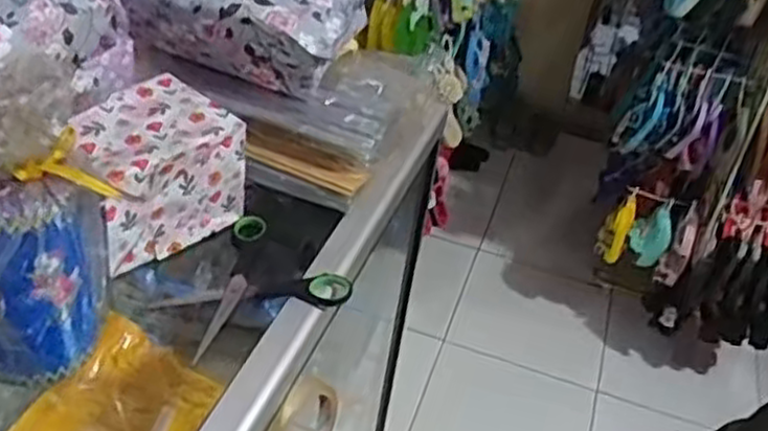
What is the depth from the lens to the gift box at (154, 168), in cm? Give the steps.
Opposite edges: (95, 175), (243, 121)
Physical size across the line of sight ≈ 12.6 cm
Size in pixels = sqrt((243 - 95)^2 + (175 - 121)^2) = 158 px
Focal length ≈ 790 px
Depth = focal length * physical size / size in pixels = 790 * 12.6 / 158 = 63.0 cm
